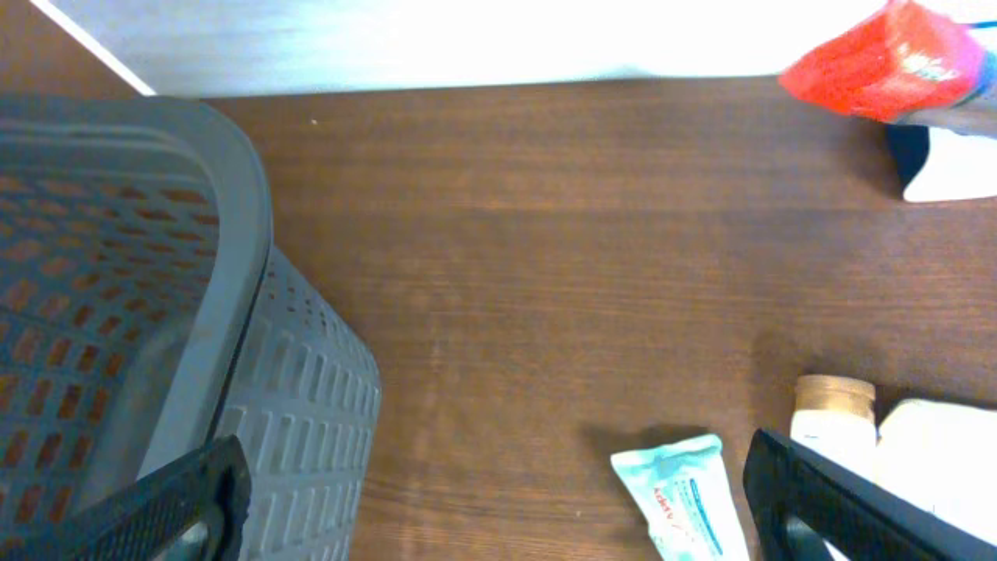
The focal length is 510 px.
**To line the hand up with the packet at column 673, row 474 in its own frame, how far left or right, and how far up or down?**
Right 12.4 cm; down 21.0 cm

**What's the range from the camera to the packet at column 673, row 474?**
36.0 cm

